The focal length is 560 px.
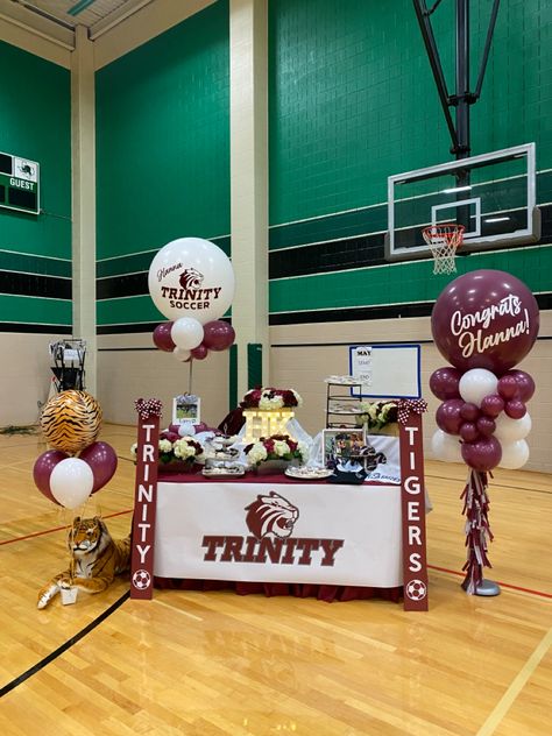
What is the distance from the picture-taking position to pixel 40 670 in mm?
2170

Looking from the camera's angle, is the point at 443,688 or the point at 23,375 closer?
the point at 443,688

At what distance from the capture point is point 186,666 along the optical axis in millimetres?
2186

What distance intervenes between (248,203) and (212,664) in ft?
23.7

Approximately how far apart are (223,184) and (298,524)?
726 centimetres

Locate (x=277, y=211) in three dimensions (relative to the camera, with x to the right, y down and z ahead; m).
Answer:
(0.03, -2.35, 8.46)

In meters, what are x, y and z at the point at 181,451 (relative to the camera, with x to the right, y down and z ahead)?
(-0.49, 0.43, 2.91)

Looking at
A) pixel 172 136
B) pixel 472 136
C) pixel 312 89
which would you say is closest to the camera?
pixel 472 136

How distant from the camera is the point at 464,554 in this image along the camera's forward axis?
3434 mm

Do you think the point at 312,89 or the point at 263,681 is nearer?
the point at 263,681

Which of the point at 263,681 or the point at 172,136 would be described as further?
the point at 172,136

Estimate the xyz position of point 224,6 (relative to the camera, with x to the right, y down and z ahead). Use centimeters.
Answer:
(-82, -569, 887)

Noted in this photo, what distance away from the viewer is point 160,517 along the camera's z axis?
9.28 feet

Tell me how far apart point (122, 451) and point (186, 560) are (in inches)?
195

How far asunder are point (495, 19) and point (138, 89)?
6.57m

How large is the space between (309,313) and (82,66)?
706cm

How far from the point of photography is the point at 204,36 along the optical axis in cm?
917

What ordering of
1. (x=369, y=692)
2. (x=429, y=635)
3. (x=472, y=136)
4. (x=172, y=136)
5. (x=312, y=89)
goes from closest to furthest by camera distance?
(x=369, y=692), (x=429, y=635), (x=472, y=136), (x=312, y=89), (x=172, y=136)

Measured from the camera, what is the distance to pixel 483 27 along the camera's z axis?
6469mm

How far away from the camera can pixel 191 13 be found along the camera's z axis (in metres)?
9.30

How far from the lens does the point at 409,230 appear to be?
7.00m

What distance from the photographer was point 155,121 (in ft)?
32.5

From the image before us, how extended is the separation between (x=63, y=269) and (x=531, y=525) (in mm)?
9436
